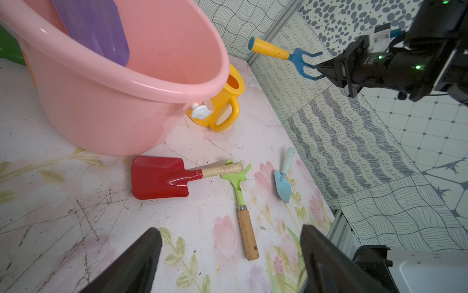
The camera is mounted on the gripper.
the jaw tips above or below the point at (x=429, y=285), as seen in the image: Above.
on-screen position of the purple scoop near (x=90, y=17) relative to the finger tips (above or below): Above.
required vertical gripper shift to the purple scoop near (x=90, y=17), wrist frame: 12.7 cm up.
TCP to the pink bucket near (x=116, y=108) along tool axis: 8.3 cm.
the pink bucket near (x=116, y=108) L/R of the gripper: Left.
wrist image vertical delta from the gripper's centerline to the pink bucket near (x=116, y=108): 4.7 cm up.
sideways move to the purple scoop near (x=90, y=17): 17.8 cm left.
